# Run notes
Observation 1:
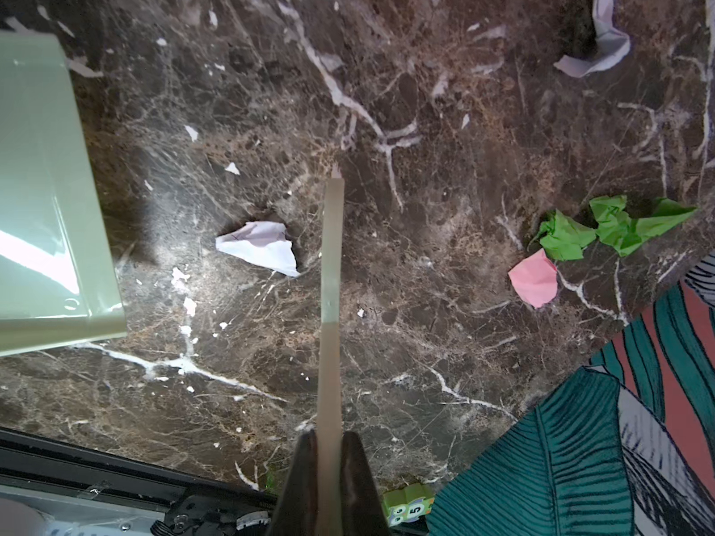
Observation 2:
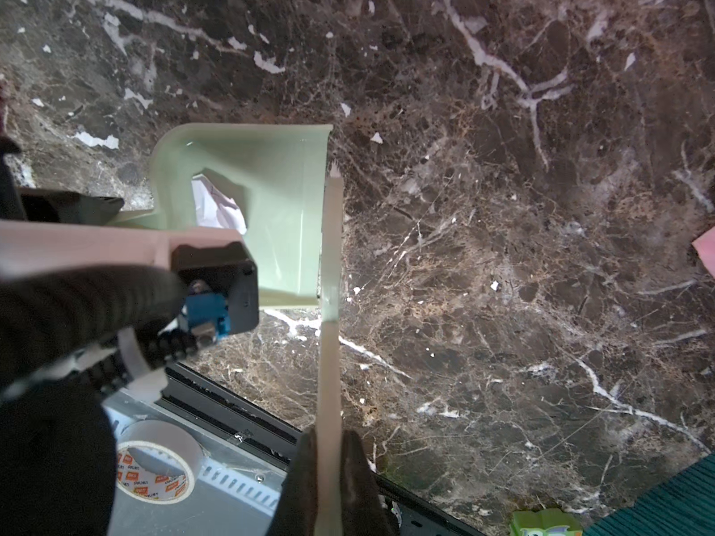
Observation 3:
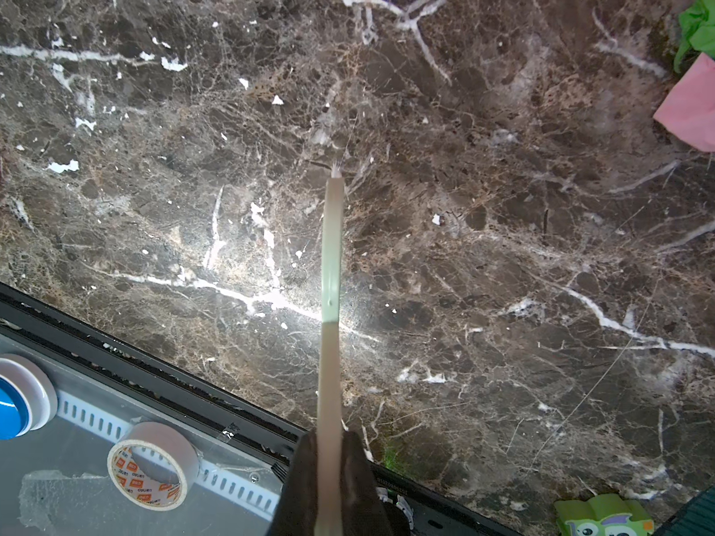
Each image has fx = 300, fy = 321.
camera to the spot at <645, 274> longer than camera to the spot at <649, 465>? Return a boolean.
false

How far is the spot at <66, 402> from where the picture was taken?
302 millimeters

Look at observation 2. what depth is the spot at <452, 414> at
313 millimeters

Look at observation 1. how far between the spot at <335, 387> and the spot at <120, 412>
244 millimeters

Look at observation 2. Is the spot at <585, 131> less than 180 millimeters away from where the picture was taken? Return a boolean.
false

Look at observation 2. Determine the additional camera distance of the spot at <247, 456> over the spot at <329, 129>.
99 millimeters

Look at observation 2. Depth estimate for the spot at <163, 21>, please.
185 millimeters

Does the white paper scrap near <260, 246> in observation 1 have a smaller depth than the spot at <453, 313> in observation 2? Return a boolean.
true

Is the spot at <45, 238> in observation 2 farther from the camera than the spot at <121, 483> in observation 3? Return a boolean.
false

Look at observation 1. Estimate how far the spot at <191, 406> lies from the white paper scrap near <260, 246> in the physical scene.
153 millimeters

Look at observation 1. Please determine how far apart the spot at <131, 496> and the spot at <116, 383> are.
141 millimeters

